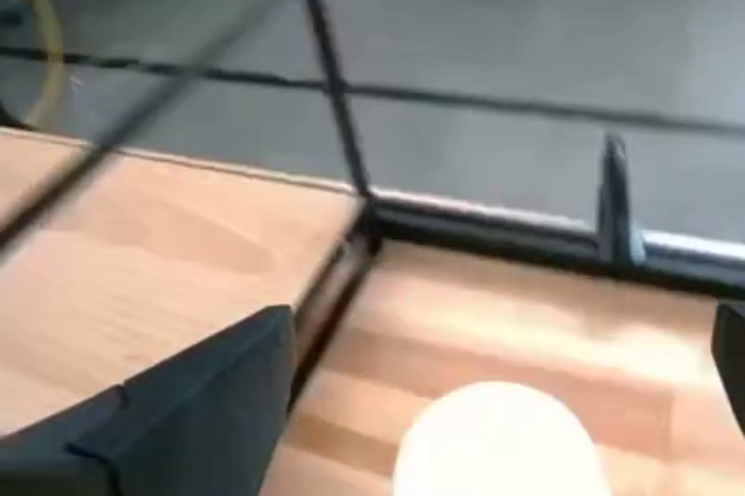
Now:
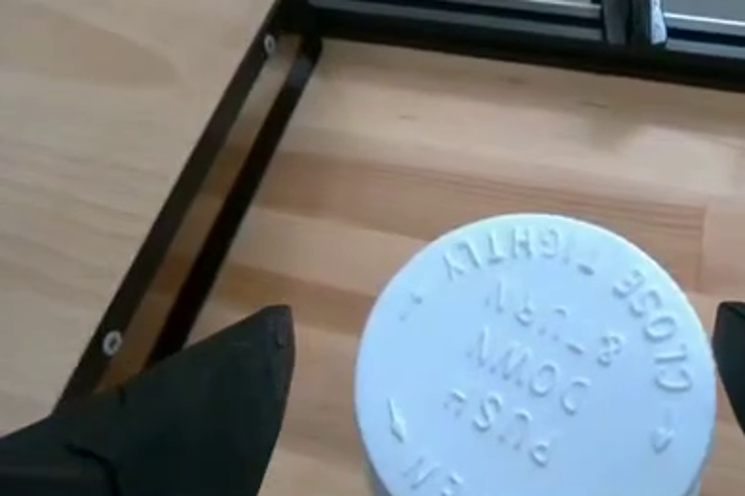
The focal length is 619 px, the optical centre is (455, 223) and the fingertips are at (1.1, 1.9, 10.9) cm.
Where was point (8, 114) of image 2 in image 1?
[153, 287]
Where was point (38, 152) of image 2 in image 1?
[170, 317]
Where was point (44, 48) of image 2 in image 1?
[184, 240]
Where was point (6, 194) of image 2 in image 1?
[143, 346]
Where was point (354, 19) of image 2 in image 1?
[409, 228]
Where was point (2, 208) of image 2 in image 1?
[139, 356]
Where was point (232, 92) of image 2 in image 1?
[313, 280]
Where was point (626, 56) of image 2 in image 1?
[614, 268]
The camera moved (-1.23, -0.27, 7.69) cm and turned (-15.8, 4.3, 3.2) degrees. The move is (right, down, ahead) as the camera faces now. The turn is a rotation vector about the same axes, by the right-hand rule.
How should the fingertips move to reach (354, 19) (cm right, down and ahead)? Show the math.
Same point in image 1: (409, 228)
Lens distortion: small
With the camera's turn undone = (409, 228) rotated by (15.8, -4.3, -3.2) degrees = (355, 57)
Shift in y = 57 − 19 = 38 px
Pixels from centre = 57 − 223 = -166 px
Depth = (focal length × move down − pixels from centre × move ahead) ÷ shift = (619 × (-0.27) − (-166) × 7.69) ÷ 38 = (-167.13 − (-1276.54)) ÷ 38 = 1109.41 ÷ 38 = 29.2 cm
Right of the camera = (x − centre x) × depth ÷ focal length = (354 − 455) × 29.2 ÷ 619 = -4.8 cm
Down from the camera = (y − centre y) × depth ÷ focal length = (19 − 223) × 29.2 ÷ 619 = -9.6 cm
Offset = (right, down, depth) − fingertips = (-4.8, -9.6, 29.2) − (1.1, 1.9, 10.9) = (-5.9, -11.5, 18.3) cm
Between the fingers? no
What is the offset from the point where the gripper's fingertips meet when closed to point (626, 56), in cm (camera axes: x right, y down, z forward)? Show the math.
Same point in image 1: (614, 268)
Lens distortion: small
With the camera's turn undone = (614, 268) rotated by (15.8, -4.3, -3.2) degrees = (565, 88)
Shift in x = 565 − 626 = -61 px
Pixels from centre = 565 − 455 = 110 px
Depth = (focal length × move right − pixels from centre × move ahead) ÷ shift = (619 × (-1.23) − 110 × 7.69) ÷ (-61) = (-761.37 − 845.9) ÷ (-61) = -1607.27 ÷ (-61) = 26.3 cm
Right of the camera = (x − centre x) × depth ÷ focal length = (626 − 455) × 26.3 ÷ 619 = 7.3 cm
Down from the camera = (y − centre y) × depth ÷ focal length = (56 − 223) × 26.3 ÷ 619 = -7.1 cm
Offset = (right, down, depth) − fingertips = (7.3, -7.1, 26.3) − (1.1, 1.9, 10.9) = (6.2, -9.0, 15.4) cm
Between the fingers? no
